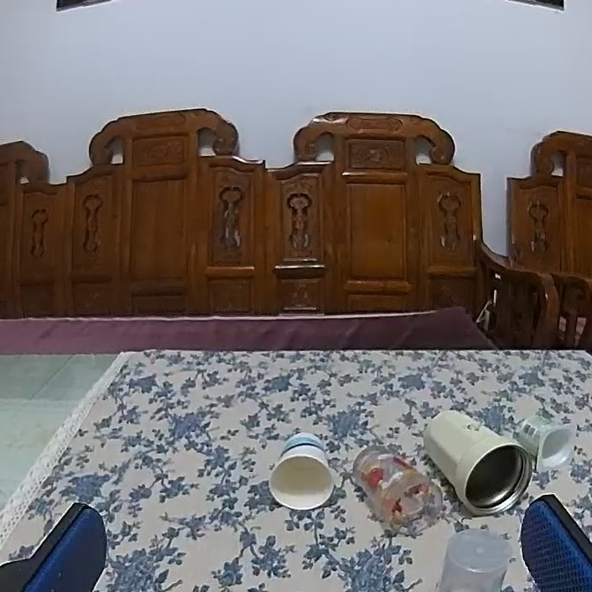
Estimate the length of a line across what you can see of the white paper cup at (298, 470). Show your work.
True span ≈ 7.1 cm
Edges: (276, 460), (333, 487)
Apparent span = √((333 - 276)² + (487 - 460)²) = 63 px
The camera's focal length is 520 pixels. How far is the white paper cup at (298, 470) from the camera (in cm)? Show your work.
Depth = focal length · true span / apparent span = 520 · 7.1 / 63 = 58.6 cm
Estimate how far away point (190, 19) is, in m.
1.443
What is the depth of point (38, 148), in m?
1.585
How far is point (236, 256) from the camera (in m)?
1.635
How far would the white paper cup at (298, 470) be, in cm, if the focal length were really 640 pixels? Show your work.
Depth = focal length · true span / apparent span = 640 · 7.1 / 63 = 72.1 cm
